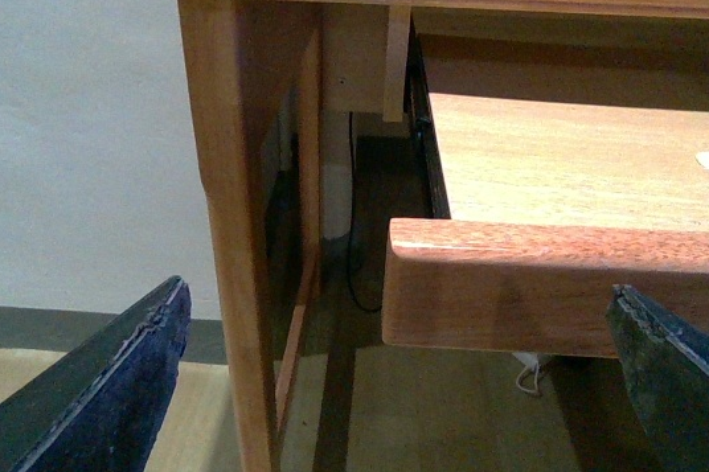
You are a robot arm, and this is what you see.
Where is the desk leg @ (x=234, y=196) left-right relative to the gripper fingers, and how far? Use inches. Looks like 3.7 in left.
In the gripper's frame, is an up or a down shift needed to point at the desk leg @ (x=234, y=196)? It's down in the gripper's frame.
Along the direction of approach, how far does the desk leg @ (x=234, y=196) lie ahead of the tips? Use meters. I'd say 0.261 m.
